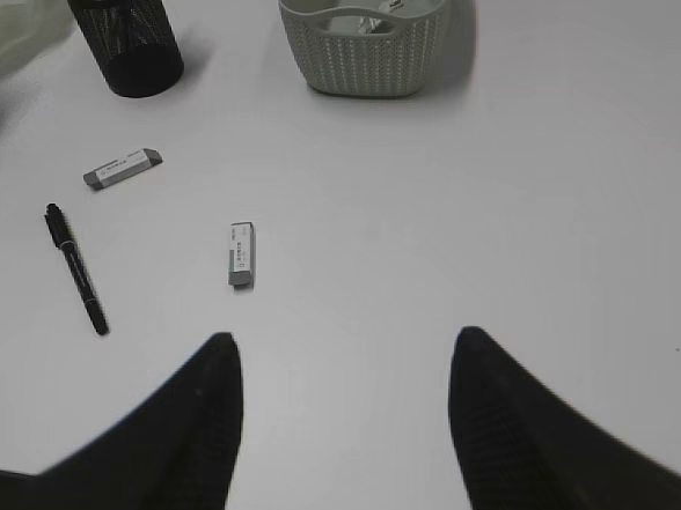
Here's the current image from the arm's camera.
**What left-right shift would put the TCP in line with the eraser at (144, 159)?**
16.6 cm to the left, more or less.

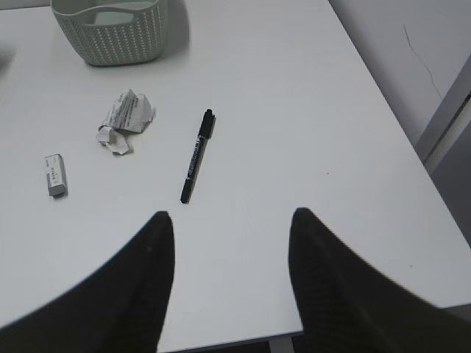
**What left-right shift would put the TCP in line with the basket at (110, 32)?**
15.1 cm to the left, more or less.

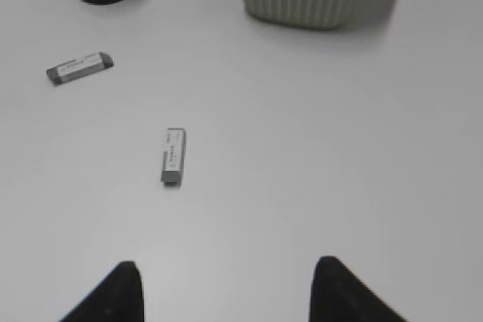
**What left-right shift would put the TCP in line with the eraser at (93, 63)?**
12.6 cm to the left, more or less.

